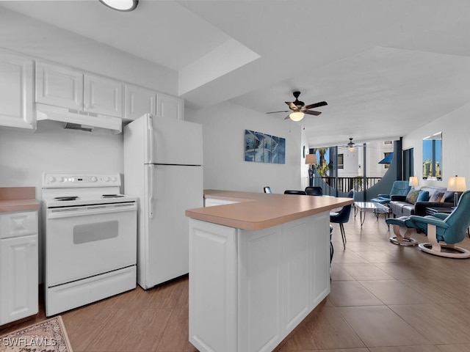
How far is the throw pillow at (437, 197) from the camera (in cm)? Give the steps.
Edge pixels: (428, 201), (444, 193)
Physical size ≈ 38.5 cm
Apparent size = √((444 − 428)² + (201 − 193)²) = 18 px
Focal length ≈ 230 px
Distance from the camera = focal length × physical size ÷ apparent size = 230 × 38.5 ÷ 18 = 491.9 cm
